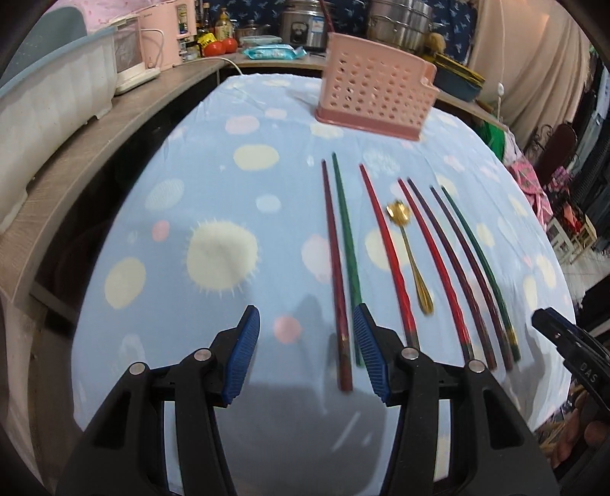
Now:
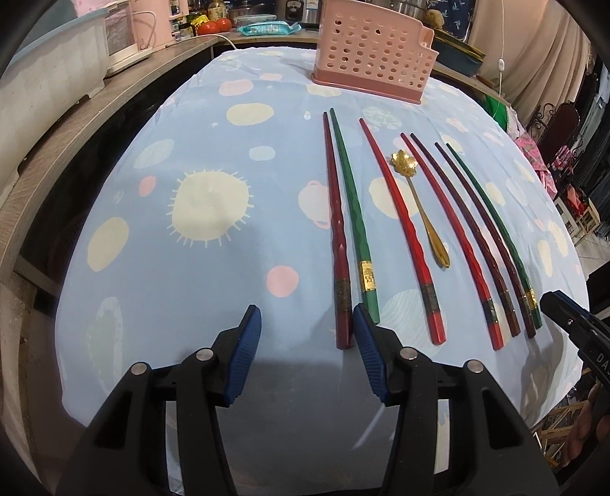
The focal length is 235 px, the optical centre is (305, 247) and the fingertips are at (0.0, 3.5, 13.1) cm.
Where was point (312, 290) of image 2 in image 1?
[313, 339]
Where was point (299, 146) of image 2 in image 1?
[303, 196]
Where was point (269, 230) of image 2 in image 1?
[276, 283]
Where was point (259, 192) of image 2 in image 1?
[266, 244]
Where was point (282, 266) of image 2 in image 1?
[287, 317]
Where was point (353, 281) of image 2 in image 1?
[348, 331]
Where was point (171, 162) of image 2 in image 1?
[183, 208]
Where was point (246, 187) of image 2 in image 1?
[254, 239]
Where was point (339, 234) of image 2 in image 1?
[338, 289]
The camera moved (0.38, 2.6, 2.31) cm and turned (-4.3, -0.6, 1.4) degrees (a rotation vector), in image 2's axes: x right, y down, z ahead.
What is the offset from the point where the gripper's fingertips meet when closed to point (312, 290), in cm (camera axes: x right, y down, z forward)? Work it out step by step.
Match in image 1: (313, 339)
Lens distortion: too large to triangulate
Depth ~ 13.5 cm
Right of the camera = (x - centre x) * depth / focal length = (312 - 305) * 13.5 / 235 = 0.4 cm
Down from the camera = (y - centre y) * depth / focal length = (290 - 247) * 13.5 / 235 = 2.5 cm
From the fingertips = (right, down, depth) - fingertips = (0.4, 2.5, 13.5) - (0.0, 3.5, 13.1) = (0.4, -1.0, 0.4) cm
Between the fingers? maybe
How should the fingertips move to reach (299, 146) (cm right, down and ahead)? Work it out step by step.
Match in image 1: (303, 196)
Lens distortion: too large to triangulate
Depth ~ 20.1 cm
Right of the camera ~ -0.6 cm
Down from the camera ~ -9.2 cm
From the fingertips = (right, down, depth) - fingertips = (-0.6, -9.2, 20.1) - (0.0, 3.5, 13.1) = (-0.6, -12.7, 7.0) cm
Between the fingers? no
